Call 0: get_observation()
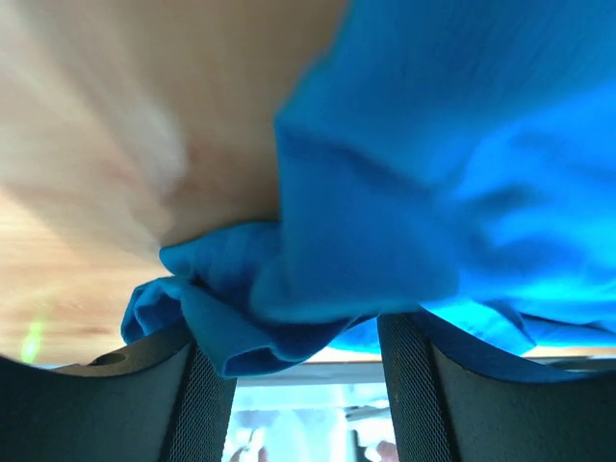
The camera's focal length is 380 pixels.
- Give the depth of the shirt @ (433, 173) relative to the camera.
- 3.2 in
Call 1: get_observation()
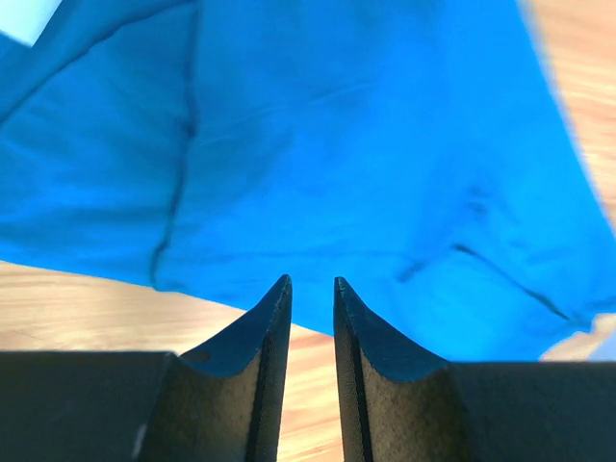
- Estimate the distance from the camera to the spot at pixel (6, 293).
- 6.8 in
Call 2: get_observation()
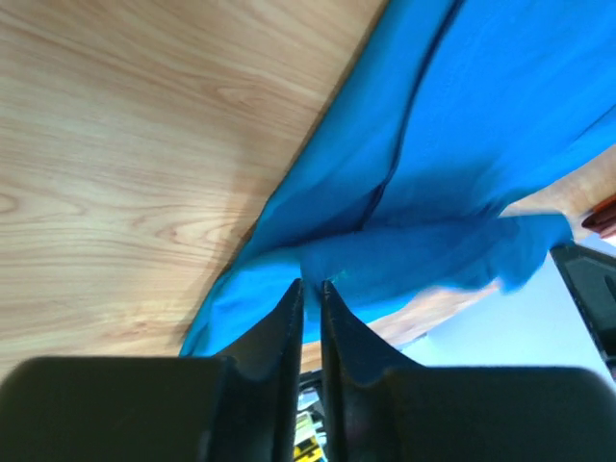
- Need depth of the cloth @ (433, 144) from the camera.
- 6.8 in
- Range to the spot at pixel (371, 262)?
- 7.7 in
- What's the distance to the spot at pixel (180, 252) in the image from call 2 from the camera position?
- 6.8 in
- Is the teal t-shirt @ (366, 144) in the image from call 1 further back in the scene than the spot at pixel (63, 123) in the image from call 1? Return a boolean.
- true
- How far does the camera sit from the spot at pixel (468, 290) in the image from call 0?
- 4.9 in
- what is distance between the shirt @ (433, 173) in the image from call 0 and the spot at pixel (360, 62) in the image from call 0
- 1.3 in
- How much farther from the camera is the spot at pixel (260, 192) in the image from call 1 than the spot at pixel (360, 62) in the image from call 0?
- 5.1 in
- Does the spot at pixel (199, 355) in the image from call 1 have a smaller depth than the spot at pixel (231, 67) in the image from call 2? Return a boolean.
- true
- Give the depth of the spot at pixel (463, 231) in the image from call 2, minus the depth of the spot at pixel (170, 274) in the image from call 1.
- 1.3 in
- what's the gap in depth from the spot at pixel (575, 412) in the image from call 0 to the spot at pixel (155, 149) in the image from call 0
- 1.5 in
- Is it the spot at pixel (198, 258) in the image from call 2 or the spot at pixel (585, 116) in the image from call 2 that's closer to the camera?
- the spot at pixel (198, 258) in the image from call 2
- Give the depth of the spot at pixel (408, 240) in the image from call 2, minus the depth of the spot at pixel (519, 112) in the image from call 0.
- 5.6 in
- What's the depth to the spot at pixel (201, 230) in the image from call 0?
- 4.5 in
